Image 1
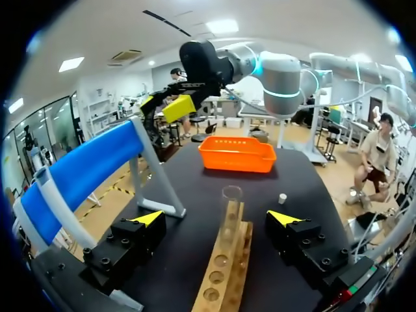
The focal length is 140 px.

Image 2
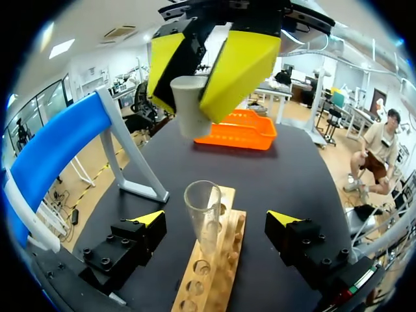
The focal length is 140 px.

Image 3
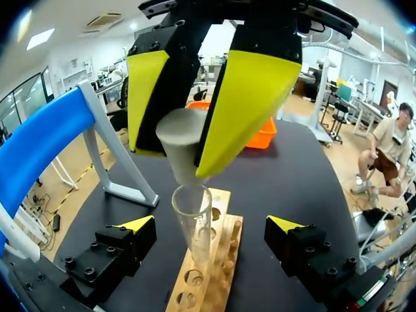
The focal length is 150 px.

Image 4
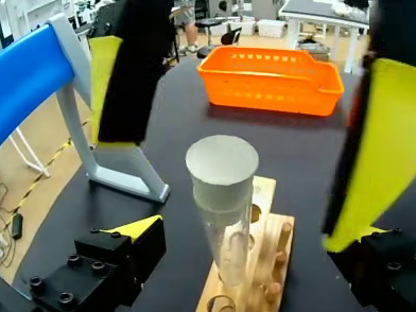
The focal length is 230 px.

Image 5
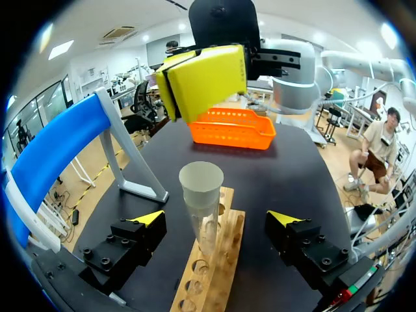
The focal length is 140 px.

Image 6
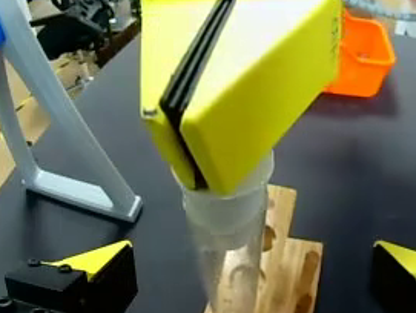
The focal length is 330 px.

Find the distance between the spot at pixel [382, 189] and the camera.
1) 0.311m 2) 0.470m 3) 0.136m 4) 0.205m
1
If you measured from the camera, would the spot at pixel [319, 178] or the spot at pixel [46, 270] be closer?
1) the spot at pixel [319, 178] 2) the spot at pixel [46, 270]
2
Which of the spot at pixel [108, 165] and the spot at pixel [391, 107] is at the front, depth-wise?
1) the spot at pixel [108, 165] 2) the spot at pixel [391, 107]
1
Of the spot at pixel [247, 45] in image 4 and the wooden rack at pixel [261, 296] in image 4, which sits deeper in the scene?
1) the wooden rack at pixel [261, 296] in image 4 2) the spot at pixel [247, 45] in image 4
2
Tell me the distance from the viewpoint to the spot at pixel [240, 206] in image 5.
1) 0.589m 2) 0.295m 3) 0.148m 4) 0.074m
2
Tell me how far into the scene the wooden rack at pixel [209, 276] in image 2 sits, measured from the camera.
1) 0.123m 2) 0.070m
1
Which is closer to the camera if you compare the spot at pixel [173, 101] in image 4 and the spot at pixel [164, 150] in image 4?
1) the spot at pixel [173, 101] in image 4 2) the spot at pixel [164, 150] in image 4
2
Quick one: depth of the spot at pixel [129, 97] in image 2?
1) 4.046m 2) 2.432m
1
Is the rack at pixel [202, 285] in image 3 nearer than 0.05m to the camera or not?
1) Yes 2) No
2
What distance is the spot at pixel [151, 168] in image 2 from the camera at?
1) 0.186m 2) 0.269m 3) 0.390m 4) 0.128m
3
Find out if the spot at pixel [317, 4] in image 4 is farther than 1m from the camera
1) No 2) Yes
2
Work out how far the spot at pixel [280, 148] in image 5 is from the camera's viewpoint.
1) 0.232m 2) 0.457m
2
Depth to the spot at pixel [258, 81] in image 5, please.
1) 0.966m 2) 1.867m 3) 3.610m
2
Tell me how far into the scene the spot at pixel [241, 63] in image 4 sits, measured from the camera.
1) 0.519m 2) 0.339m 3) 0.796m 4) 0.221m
1
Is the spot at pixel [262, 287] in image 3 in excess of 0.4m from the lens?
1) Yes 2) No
2
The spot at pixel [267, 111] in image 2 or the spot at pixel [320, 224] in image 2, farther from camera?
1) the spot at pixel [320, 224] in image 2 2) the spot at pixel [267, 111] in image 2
2
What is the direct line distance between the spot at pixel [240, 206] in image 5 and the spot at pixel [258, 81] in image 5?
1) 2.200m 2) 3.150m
1
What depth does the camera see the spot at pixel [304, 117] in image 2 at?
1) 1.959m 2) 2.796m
2
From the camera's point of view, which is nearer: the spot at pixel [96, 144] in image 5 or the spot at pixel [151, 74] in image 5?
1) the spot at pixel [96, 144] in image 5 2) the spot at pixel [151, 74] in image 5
2
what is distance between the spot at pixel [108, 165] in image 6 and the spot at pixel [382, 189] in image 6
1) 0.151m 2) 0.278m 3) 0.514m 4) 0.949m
2
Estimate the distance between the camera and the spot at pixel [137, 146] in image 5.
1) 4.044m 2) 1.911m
2
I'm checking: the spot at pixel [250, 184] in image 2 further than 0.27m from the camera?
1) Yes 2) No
1
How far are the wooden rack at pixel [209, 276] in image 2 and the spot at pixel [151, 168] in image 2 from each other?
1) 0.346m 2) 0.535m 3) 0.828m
1
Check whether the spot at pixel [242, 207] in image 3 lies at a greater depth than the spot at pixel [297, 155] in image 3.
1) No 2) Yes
1
